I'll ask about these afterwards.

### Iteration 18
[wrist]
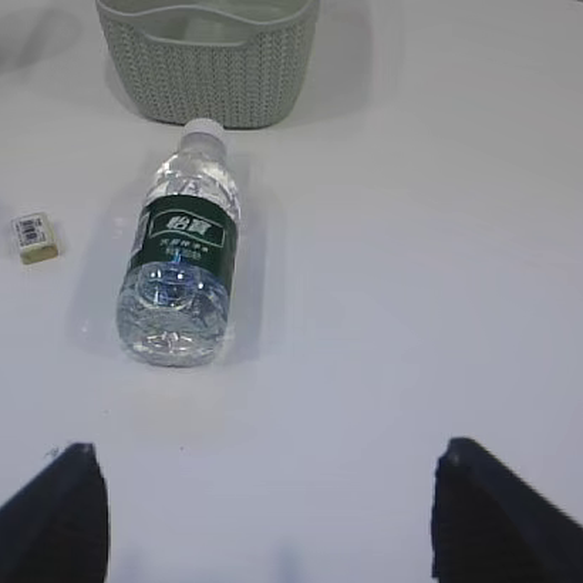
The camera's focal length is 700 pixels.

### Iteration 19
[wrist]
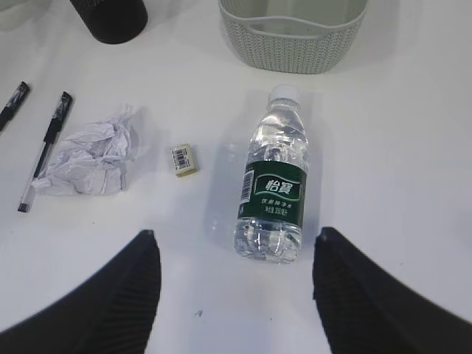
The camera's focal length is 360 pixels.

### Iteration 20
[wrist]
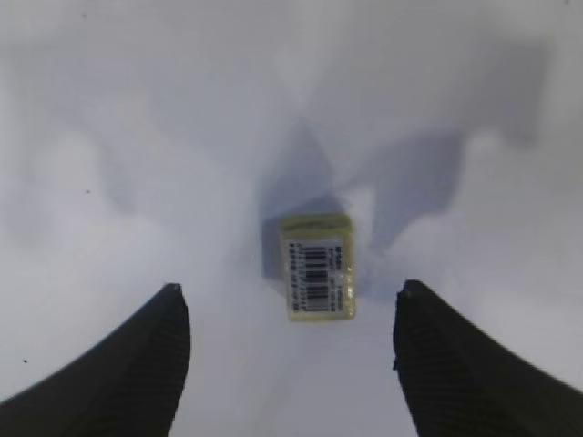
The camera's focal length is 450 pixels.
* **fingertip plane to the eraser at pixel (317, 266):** 1.6 cm
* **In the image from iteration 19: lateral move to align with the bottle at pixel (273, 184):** 3.8 cm to the right
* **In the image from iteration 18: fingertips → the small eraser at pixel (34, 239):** 36.2 cm
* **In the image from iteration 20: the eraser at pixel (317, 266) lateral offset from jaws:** 0.9 cm to the right
